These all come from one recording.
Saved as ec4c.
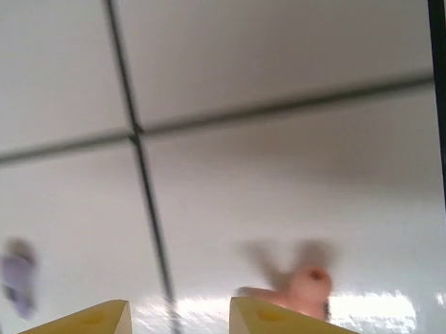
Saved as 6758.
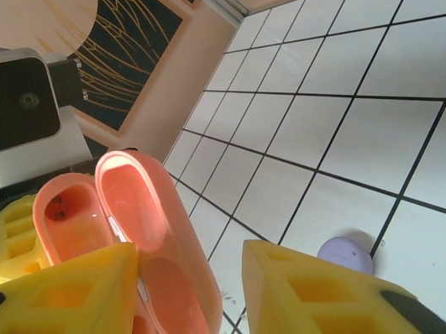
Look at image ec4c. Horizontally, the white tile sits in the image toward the left.
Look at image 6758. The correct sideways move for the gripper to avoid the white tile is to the left.
